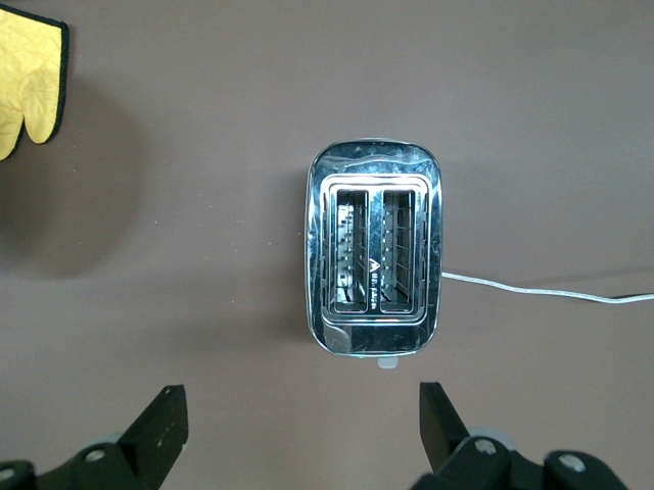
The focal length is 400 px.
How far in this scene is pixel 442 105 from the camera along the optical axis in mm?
609

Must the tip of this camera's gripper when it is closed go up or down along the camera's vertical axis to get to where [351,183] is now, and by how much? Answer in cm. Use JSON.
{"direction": "up", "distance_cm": 13.0}

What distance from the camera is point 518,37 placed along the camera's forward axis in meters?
0.603

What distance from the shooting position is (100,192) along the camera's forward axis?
61.3 cm

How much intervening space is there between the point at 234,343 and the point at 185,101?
387 millimetres

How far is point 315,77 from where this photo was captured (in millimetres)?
604

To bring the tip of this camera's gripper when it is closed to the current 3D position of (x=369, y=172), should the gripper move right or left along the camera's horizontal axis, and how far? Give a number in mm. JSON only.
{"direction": "right", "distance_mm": 55}

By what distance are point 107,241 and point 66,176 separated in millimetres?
118

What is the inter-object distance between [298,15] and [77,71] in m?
0.350

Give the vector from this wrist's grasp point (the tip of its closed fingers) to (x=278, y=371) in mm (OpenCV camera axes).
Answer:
(-72, 142, 476)

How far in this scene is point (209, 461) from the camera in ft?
2.133

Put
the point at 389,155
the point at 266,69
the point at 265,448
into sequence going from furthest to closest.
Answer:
the point at 265,448
the point at 266,69
the point at 389,155

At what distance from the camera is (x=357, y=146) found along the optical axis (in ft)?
1.436

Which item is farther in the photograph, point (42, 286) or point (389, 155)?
point (42, 286)

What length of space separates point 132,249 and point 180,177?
138 mm

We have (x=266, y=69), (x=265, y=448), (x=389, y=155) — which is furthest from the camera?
(x=265, y=448)

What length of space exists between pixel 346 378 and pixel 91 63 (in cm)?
63.2

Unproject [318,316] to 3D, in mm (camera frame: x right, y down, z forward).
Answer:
(-13, 81, 456)

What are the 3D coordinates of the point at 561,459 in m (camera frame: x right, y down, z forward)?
(0.058, 0.053, 0.098)

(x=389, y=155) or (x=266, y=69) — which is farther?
(x=266, y=69)

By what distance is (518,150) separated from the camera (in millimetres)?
615

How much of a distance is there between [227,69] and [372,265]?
38.9 centimetres

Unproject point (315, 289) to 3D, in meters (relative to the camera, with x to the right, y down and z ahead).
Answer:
(-0.016, 0.049, 0.452)

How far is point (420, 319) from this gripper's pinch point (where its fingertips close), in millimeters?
314

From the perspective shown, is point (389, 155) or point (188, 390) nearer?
point (389, 155)

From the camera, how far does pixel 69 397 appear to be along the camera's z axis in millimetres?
637

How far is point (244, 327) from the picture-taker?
2.077ft
